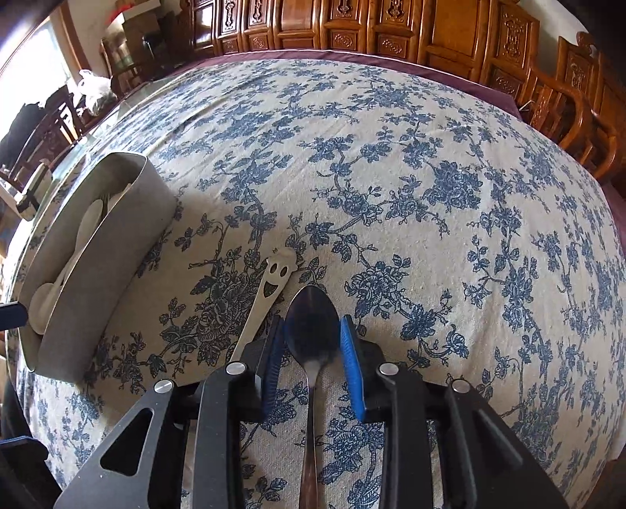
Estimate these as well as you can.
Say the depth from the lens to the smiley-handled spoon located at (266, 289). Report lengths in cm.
14.1 cm.
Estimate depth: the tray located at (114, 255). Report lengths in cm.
13.1 cm.
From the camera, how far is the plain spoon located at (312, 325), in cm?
12.0 cm.
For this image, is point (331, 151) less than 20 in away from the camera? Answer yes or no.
Yes.
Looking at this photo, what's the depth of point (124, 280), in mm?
147 mm.
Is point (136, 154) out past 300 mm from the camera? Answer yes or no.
No.
